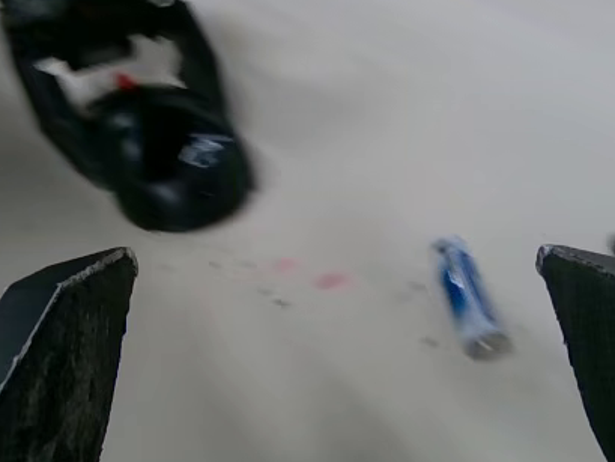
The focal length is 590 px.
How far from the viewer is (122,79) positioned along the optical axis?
1.026 feet

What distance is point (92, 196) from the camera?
253 mm

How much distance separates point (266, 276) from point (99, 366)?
0.460 ft

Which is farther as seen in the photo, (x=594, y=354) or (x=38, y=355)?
(x=594, y=354)

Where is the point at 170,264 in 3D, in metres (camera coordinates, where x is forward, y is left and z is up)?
(0.225, 0.053, -0.013)

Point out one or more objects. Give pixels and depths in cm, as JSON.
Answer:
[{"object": "battery", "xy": [465, 298], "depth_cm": 20.2}]

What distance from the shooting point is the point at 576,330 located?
0.094 meters

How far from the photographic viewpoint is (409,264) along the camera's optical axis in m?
0.229

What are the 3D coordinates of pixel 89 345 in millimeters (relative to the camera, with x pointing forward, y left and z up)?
(79, 30, -16)

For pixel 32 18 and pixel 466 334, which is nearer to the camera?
pixel 466 334

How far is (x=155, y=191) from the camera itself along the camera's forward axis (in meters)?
0.231

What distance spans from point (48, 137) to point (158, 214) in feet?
0.215

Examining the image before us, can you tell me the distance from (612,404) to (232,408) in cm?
11.7

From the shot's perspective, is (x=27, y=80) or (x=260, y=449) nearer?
(x=260, y=449)

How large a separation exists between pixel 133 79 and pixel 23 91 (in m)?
0.078

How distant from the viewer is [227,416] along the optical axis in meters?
0.174

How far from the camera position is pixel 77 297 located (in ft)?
0.248

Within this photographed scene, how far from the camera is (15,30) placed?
241 mm
